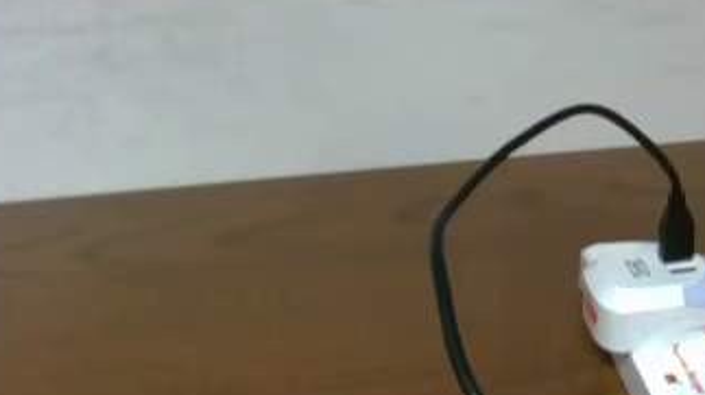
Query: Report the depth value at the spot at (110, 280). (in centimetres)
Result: 51.3 centimetres
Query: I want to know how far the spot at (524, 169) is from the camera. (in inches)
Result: 23.1 inches
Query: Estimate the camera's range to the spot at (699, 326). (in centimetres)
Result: 32.1 centimetres
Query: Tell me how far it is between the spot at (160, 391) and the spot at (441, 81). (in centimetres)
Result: 34.0 centimetres
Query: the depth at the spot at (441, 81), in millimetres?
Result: 599 millimetres
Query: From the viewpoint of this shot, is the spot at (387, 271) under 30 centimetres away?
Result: no
